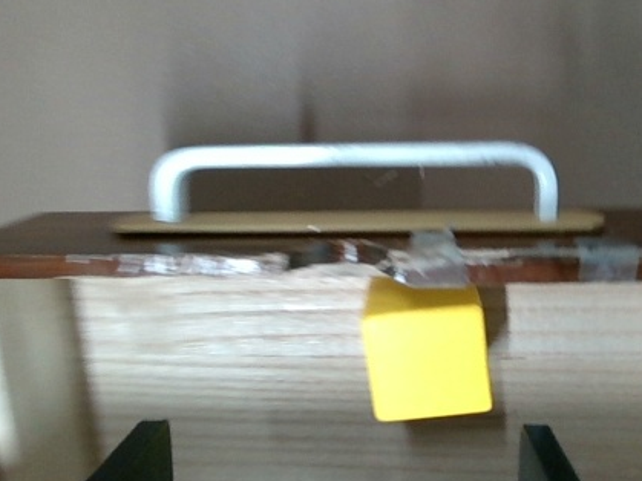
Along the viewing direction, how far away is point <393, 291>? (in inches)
~9.8 in.
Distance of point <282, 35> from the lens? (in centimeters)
~37.5 cm.
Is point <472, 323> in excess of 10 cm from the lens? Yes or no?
Yes.
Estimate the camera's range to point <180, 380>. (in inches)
~12.2 in.
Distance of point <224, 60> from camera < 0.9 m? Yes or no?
Yes.
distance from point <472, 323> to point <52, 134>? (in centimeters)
~32.7 cm.
